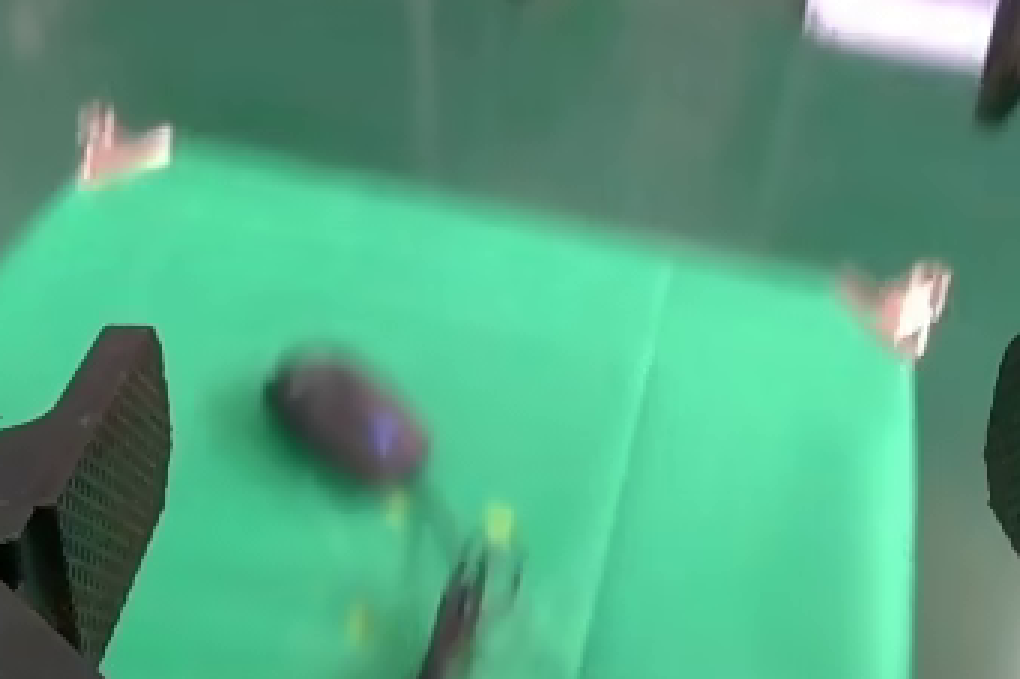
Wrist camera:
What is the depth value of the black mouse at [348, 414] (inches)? 25.5 in
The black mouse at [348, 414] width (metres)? 0.054 m
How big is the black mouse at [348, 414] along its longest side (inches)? 3.7 in
